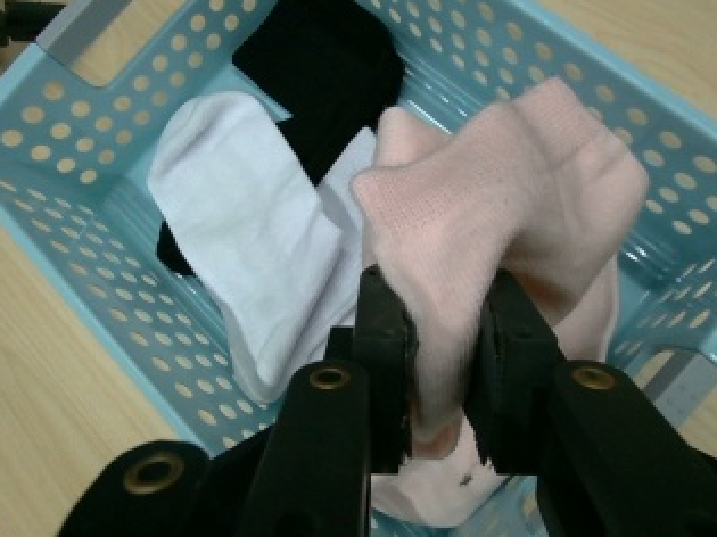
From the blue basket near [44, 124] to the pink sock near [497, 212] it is 25.0 centimetres.
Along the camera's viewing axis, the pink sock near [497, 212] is 8.8 centimetres out.
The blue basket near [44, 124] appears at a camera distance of 25.2 centimetres.
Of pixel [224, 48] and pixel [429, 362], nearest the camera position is pixel [429, 362].
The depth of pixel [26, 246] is 21.5 centimetres.
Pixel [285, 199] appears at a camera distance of 25.8 centimetres.
